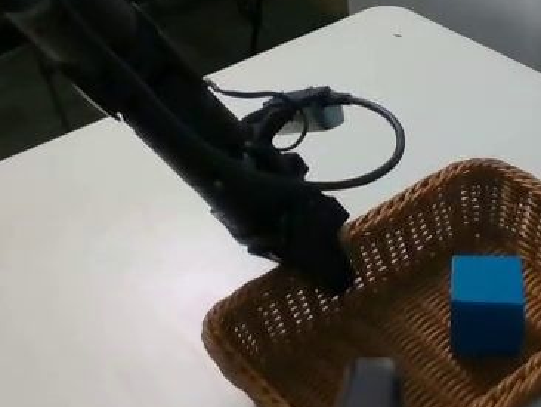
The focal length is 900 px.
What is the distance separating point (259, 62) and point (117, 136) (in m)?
0.197

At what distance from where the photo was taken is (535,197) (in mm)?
702

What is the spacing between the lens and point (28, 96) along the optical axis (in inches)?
106.54

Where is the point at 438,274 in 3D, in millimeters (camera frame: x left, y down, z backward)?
(-135, 57, -718)

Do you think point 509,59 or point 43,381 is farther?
point 509,59

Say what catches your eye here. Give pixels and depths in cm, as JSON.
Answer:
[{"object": "blue cube", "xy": [488, 304], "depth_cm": 61.1}]

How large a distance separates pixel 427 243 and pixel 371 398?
63.5cm

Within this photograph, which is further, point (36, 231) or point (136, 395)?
point (36, 231)

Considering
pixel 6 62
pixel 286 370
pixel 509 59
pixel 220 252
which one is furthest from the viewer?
pixel 6 62

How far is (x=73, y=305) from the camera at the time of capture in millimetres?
753

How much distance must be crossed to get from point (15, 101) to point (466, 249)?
2.176m

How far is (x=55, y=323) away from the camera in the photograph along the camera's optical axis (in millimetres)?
738

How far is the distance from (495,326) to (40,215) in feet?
1.445

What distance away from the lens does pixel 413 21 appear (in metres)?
1.089

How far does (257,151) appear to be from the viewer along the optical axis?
0.595 metres

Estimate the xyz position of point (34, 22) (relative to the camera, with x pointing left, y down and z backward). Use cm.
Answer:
(12.6, -9.8, -49.8)

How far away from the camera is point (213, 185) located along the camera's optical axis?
1.896ft

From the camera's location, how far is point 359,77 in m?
0.993
